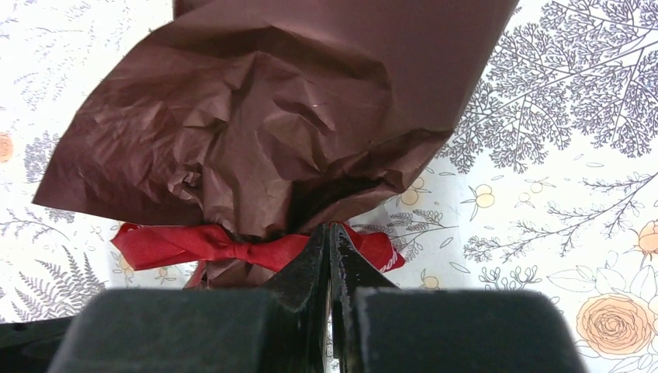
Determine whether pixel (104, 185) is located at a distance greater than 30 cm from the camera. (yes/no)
No

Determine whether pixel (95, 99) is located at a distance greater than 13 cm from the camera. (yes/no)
Yes

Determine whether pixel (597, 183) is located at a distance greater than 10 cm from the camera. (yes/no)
Yes

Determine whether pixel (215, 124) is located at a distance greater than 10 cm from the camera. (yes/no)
Yes

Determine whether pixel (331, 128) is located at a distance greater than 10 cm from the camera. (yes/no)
Yes

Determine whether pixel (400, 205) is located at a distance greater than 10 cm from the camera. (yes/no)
Yes

